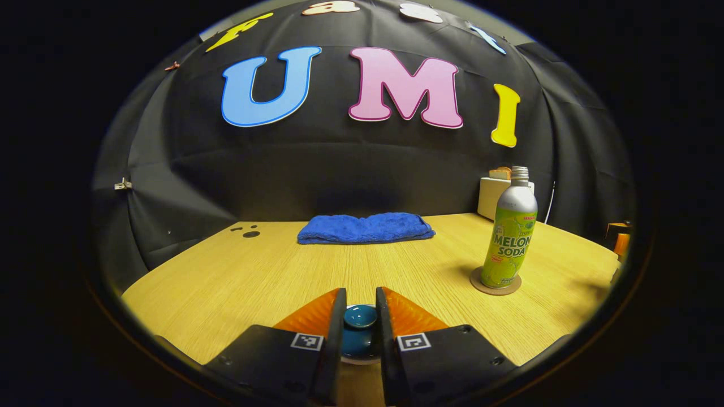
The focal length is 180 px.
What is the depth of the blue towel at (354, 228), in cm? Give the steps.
Physical size ~ 32.6 cm
Opposite edges: (300, 231), (429, 226)
Size in the image = sqrt((429 - 300)**2 + (231 - 226)**2) = 129 px
Depth = focal length * physical size / size in the image = 180 * 32.6 / 129 = 45.5 cm
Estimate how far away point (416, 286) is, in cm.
24.3
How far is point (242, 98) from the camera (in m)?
0.383
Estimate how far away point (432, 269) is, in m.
0.286
